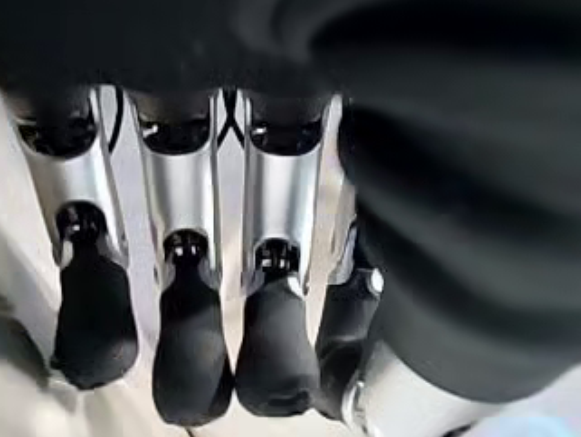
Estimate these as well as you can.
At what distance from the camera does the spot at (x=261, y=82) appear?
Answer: 7.2 cm.
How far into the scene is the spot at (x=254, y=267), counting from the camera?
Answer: Approximately 13.1 cm.
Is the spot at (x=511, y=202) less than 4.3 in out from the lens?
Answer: yes
